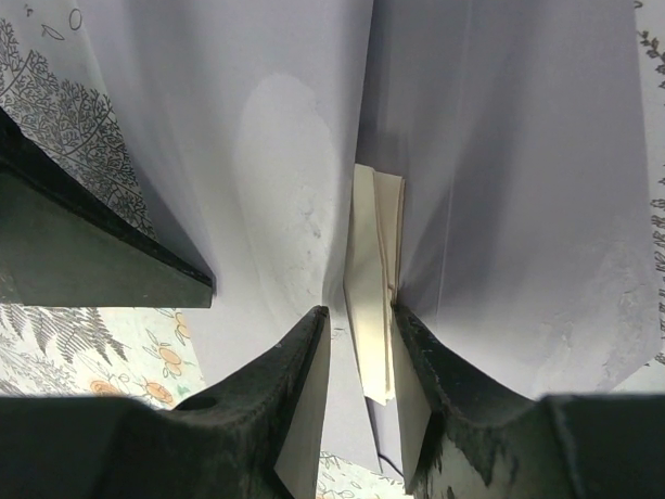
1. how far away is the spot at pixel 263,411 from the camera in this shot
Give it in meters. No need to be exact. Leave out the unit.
0.07
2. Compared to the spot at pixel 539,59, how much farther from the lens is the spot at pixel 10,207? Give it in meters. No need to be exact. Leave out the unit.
0.05
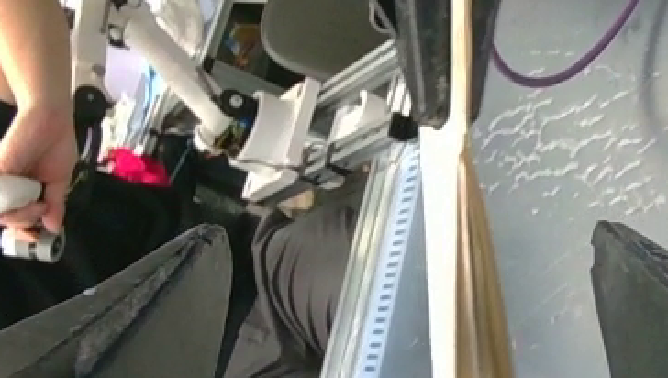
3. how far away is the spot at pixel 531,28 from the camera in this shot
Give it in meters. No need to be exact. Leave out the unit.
0.69
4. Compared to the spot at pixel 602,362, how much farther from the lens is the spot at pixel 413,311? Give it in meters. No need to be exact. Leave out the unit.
0.23
